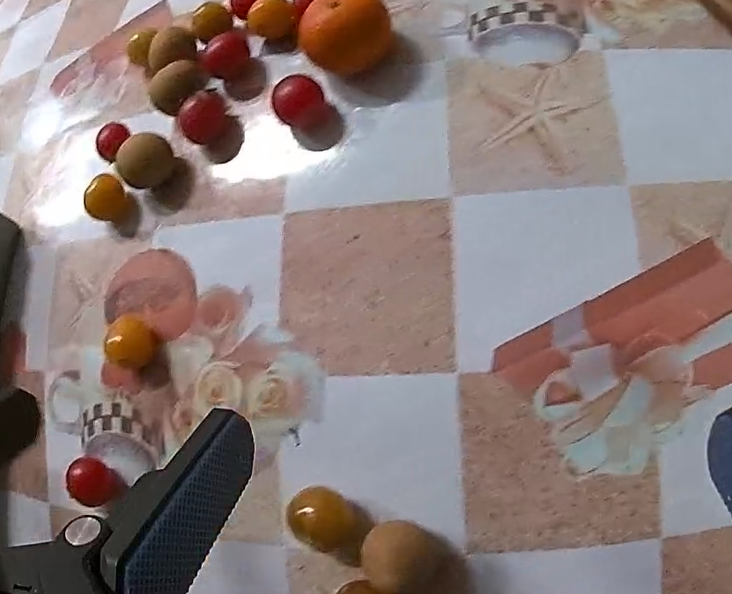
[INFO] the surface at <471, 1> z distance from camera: 8.3 inches
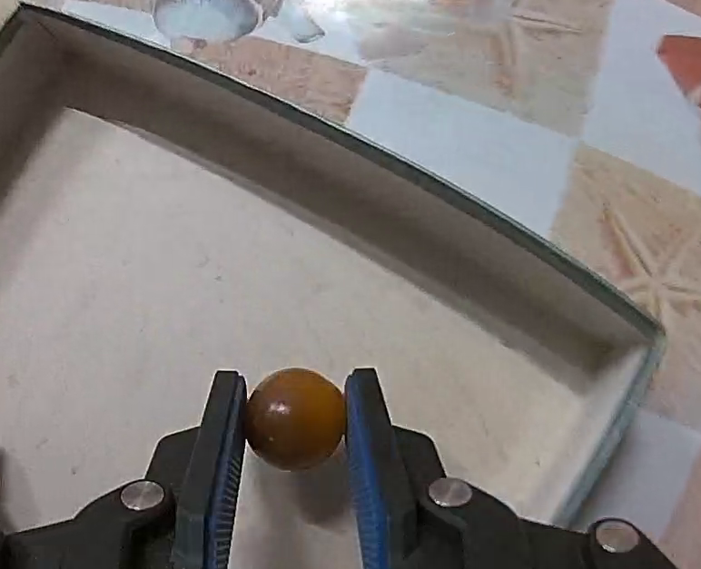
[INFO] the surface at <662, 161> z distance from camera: 5.6 inches
